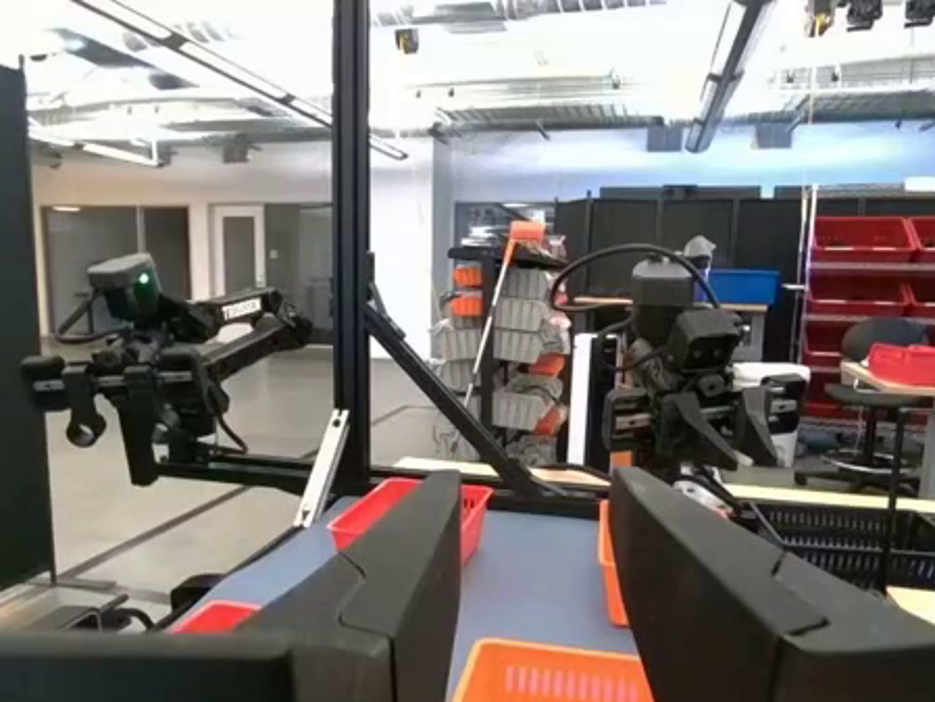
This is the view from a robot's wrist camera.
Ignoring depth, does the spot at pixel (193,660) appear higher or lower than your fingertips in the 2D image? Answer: lower
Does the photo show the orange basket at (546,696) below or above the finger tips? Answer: below
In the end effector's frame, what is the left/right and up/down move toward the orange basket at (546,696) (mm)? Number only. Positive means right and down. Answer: [33, 244]
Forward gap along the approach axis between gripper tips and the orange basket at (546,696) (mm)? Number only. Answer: 194
